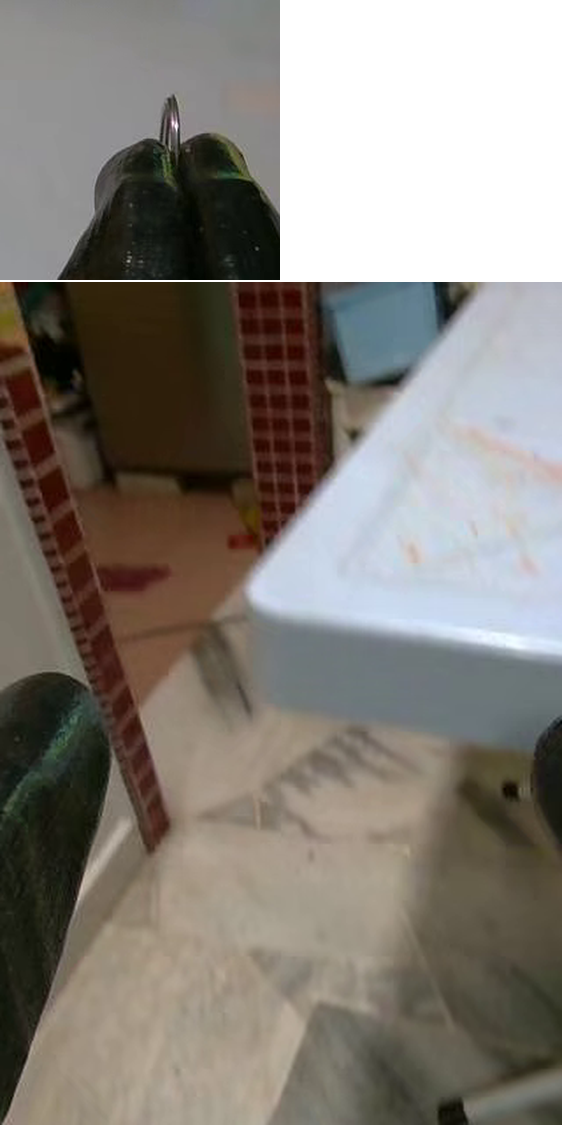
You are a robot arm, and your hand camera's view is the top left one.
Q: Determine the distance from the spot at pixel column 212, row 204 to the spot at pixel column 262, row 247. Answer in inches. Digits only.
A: 0.4
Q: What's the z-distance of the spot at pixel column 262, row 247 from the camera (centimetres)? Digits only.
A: 6.4
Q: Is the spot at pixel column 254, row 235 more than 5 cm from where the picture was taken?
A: Yes
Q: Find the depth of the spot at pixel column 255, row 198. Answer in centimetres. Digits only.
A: 7.2
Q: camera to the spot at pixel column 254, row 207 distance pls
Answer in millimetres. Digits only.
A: 70
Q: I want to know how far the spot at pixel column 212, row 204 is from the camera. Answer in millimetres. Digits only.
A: 70
